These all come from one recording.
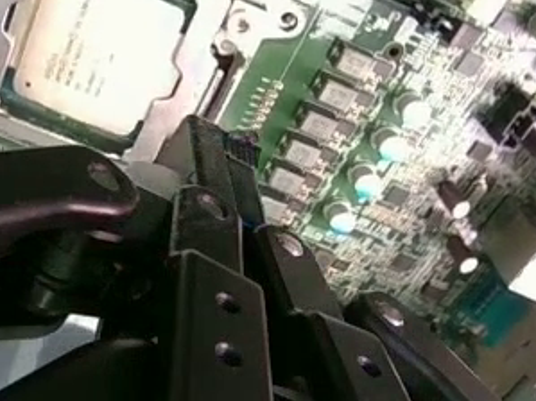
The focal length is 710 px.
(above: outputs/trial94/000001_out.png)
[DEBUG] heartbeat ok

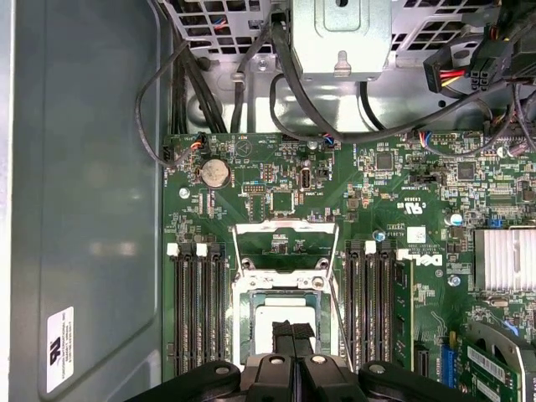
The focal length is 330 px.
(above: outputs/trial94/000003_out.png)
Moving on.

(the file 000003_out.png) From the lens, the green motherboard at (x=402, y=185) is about 23.8 cm away.
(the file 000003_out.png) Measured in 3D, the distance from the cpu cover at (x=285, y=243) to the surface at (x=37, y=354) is 15.7 cm.
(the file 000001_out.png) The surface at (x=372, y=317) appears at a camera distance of 12.0 cm.
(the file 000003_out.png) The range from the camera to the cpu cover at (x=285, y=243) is 24.1 cm.
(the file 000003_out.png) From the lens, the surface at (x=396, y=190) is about 23.8 cm away.
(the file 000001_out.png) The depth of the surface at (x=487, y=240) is 24.2 cm.
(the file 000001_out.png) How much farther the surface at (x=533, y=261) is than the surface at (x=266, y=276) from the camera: 9.9 cm.
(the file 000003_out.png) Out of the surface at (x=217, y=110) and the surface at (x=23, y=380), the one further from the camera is the surface at (x=217, y=110).
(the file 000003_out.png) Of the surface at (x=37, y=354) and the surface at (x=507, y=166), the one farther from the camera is the surface at (x=507, y=166).
